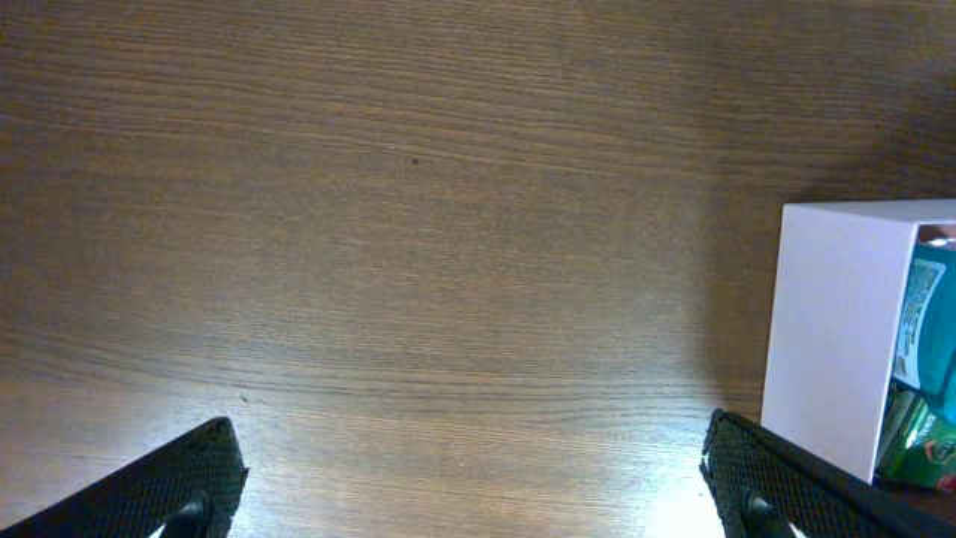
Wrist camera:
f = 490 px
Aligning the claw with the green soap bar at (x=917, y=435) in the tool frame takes 26.9 cm to the right and 14.9 cm down.
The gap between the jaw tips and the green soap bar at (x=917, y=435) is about 34.2 cm.
